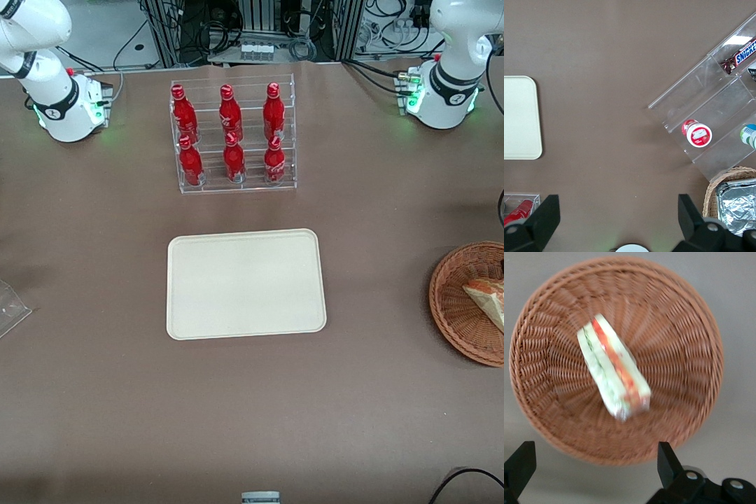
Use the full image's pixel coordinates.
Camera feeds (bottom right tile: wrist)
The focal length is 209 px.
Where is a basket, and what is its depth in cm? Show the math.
Location: (682, 327)
Endpoints: (521, 407), (710, 313)
Span in pixels = √((710 - 521)² + (407 - 313)²) = 211 px
Actual span ≈ 28.9 cm
Distance from the camera = focal length × actual span / span in pixels = 209 × 28.9 / 211 = 28.6 cm
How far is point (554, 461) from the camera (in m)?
0.40
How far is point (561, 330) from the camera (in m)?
0.32
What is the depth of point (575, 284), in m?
0.27
